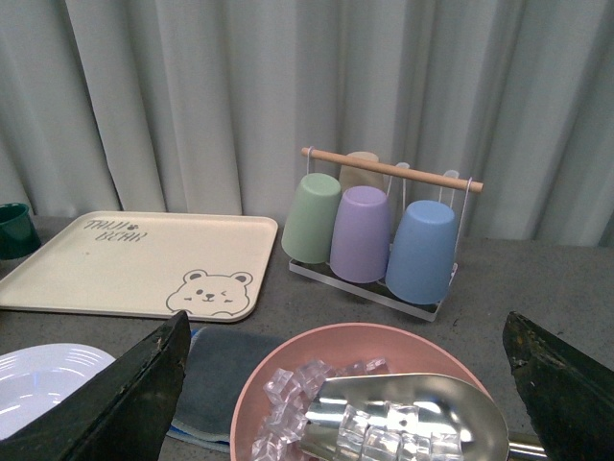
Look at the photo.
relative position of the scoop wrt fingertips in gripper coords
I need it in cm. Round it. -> 10 cm to the right / 18 cm down / 11 cm forward
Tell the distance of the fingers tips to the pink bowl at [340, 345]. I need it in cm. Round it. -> 28 cm
